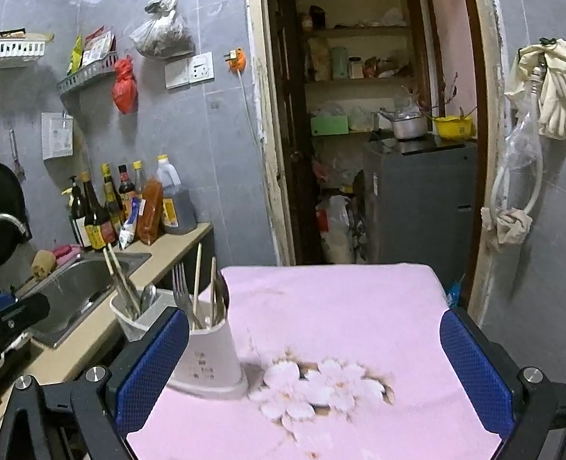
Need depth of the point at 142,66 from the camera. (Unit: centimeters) About 82.8 centimeters.
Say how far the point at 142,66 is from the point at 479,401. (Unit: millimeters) About 1116 millimeters.
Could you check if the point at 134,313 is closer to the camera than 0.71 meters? Yes.
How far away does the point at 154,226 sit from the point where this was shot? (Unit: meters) About 0.888 meters.
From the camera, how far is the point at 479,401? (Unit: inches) About 2.6 inches.
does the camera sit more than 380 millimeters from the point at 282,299 Yes.
